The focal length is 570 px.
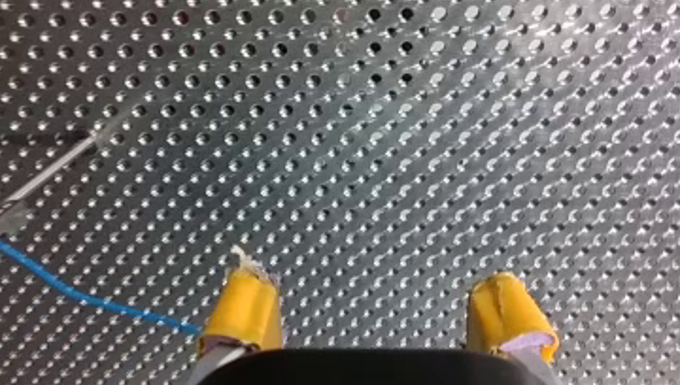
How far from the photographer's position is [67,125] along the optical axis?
404 mm

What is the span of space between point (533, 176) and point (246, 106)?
203mm

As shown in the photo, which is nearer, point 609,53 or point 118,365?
point 609,53

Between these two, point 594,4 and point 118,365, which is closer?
point 594,4

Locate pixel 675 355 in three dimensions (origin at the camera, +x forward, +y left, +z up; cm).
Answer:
(44.9, -27.2, -13.3)

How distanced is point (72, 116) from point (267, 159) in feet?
0.441

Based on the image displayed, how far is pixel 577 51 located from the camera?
349mm

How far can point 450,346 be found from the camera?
1.522ft

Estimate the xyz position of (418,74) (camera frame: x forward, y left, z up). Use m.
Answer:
(0.365, -0.050, 0.076)

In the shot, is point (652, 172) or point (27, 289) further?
point (27, 289)

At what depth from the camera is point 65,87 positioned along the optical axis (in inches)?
15.42

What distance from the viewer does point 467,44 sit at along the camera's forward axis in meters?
0.357

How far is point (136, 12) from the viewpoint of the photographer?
36.5cm

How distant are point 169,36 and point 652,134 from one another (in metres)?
0.322

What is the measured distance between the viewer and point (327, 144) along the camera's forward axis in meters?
0.393

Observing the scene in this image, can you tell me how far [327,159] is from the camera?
398 millimetres

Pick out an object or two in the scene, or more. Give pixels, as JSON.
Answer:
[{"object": "blue cable", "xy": [63, 287]}]

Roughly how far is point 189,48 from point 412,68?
0.475 ft
